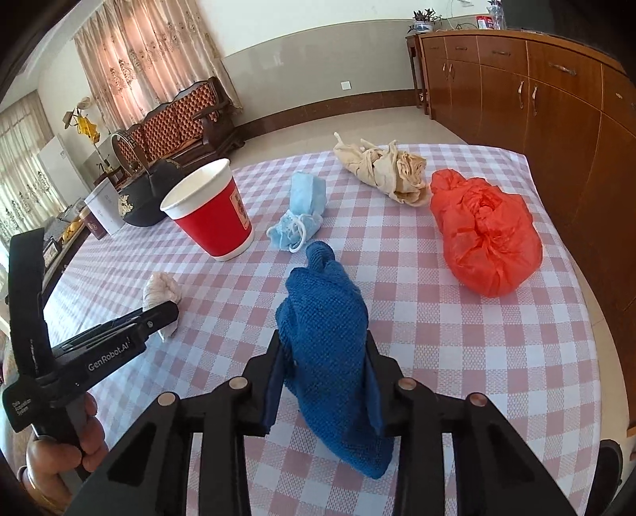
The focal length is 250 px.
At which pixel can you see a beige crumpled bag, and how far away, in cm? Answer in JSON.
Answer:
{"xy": [383, 169], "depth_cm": 19.4}

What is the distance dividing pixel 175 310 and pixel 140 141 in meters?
2.989

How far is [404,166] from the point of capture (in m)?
0.170

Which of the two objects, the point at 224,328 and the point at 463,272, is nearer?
the point at 463,272

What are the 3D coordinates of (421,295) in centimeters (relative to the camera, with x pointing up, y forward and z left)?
(-1.4, 14.6, -6.4)

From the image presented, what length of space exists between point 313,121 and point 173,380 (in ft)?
8.261

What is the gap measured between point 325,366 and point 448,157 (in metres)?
0.286

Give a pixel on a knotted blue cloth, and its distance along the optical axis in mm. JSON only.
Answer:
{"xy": [326, 345], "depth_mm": 95}

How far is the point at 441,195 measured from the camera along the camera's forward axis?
5.90 inches

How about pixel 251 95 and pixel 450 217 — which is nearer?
pixel 450 217

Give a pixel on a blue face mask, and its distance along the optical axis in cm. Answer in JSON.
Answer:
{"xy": [300, 222], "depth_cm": 18.5}

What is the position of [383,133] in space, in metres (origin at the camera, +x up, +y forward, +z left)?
(1.006, 1.497, -0.453)

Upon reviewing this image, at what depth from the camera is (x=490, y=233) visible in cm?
11.5

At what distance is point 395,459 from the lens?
9.1 cm

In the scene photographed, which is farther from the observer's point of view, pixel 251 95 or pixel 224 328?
pixel 251 95

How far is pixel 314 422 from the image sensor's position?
3.44 inches

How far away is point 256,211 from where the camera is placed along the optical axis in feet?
0.882

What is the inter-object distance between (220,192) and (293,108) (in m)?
2.389

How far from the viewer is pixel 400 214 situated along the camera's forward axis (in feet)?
0.656

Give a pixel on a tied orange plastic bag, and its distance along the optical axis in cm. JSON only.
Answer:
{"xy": [483, 234], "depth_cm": 11.8}

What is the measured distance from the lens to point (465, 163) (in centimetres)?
23.1

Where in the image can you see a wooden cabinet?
[536,91]
